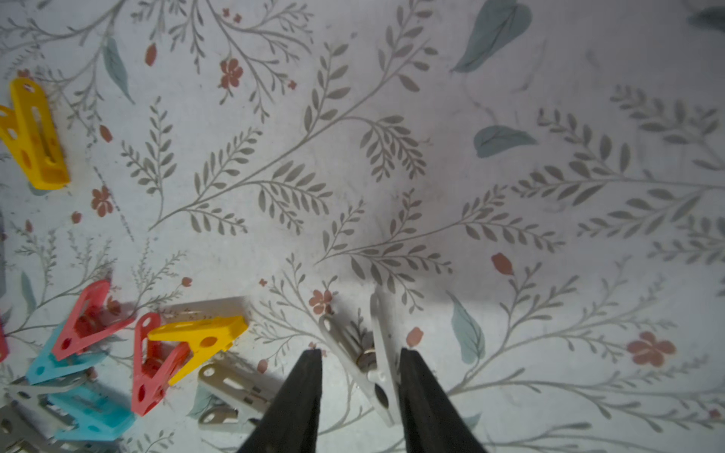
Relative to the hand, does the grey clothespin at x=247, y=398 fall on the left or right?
left

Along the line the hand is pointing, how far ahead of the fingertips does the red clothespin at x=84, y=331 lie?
4.6 centimetres

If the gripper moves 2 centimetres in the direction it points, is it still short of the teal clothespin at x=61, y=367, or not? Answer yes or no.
yes

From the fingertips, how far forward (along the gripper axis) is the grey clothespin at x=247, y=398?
1.8 centimetres

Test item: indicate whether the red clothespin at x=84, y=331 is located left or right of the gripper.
left

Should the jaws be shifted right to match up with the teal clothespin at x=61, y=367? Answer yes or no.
no

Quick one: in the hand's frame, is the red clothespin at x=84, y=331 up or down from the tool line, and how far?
down: 3.6 centimetres

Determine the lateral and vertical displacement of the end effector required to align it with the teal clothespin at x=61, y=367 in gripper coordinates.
left: 18.5 centimetres, down: 5.7 centimetres

